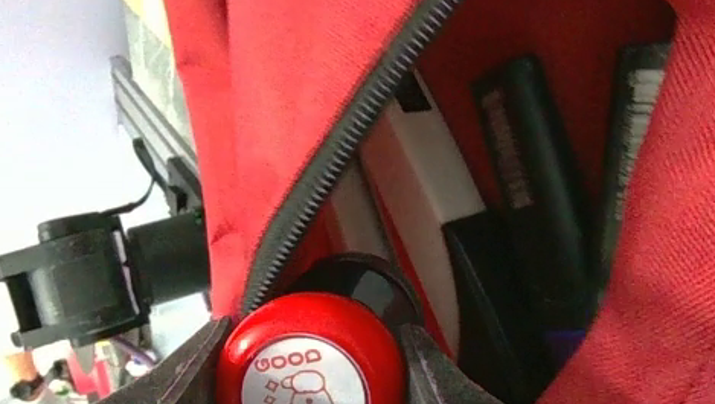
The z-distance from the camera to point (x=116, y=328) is 44.9 centimetres.
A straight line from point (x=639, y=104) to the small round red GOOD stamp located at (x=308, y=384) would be 9.5 centimetres long.
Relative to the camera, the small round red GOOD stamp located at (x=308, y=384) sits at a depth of 11.6 centimetres.
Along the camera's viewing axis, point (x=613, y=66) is 15.6 centimetres out.
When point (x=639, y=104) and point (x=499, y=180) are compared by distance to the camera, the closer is point (x=639, y=104).
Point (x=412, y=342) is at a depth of 12.3 centimetres.
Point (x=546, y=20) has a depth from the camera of 16.5 centimetres.
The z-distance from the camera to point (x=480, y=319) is 19.2 centimetres.
